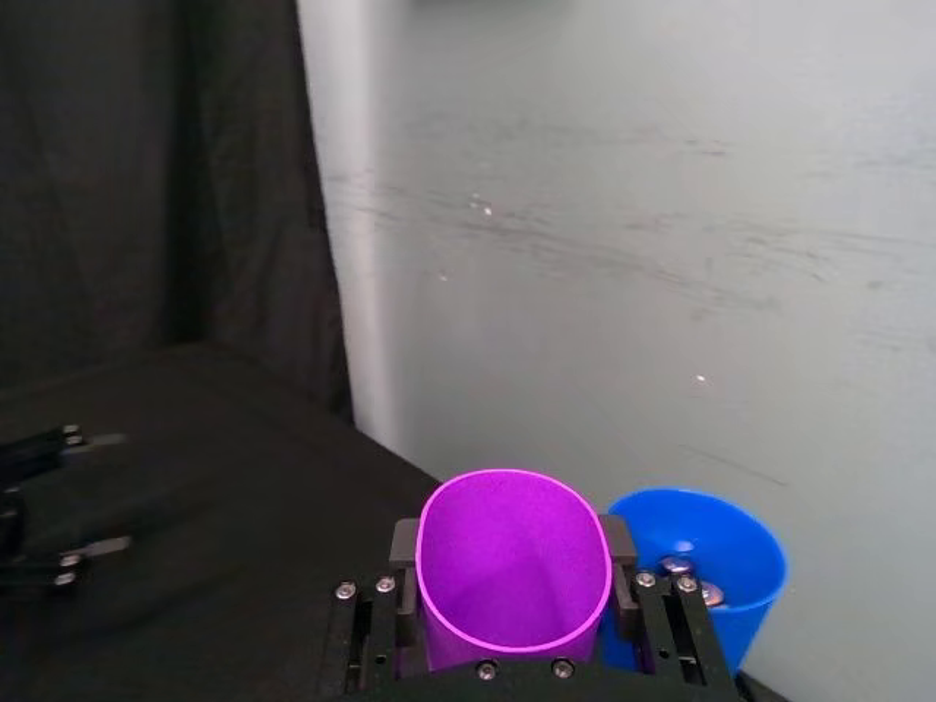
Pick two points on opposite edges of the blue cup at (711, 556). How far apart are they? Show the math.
Actual size: about 6.2 cm
Edge pixels: (652, 488), (764, 618)
Size in pixels = sqrt((764 - 652)^2 + (618 - 488)^2) = 172 px
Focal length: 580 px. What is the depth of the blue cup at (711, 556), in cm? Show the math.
Depth = focal length * actual size / size in pixels = 580 * 6.2 / 172 = 20.9 cm
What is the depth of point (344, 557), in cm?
44.0
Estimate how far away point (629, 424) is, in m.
0.726
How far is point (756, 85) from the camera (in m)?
0.519
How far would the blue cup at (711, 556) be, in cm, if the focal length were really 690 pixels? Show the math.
Depth = focal length * actual size / size in pixels = 690 * 6.2 / 172 = 24.9 cm
